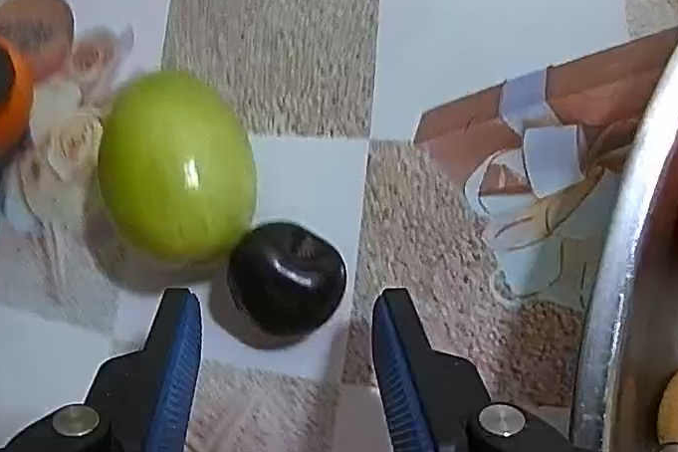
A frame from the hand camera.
Suppose the image is cut down the middle and the two halves trade places. Would the green apple at column 175, row 168 then sit in the right-hand half?
a: yes b: no

a

Relative to the green apple at column 175, row 168, is the camera's pointing error a leftward one?
a: yes b: no

b

